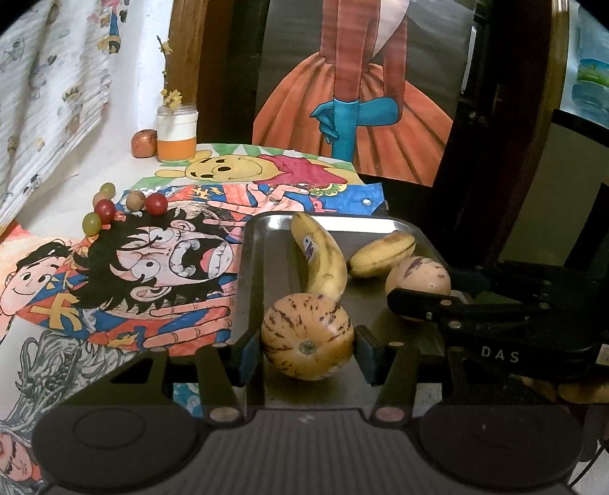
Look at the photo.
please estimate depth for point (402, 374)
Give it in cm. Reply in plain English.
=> Point (402, 374) has a depth from the camera of 8.2 cm.
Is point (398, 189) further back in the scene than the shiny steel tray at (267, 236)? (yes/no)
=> Yes.
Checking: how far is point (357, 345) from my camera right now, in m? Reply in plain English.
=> Point (357, 345) appears at a camera distance of 0.139 m.
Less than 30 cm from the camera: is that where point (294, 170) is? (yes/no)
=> No.
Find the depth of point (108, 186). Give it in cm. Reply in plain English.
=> From the viewpoint of this photo, point (108, 186) is 32.0 cm away.
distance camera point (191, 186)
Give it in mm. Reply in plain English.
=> From the lens, point (191, 186) is about 350 mm away.
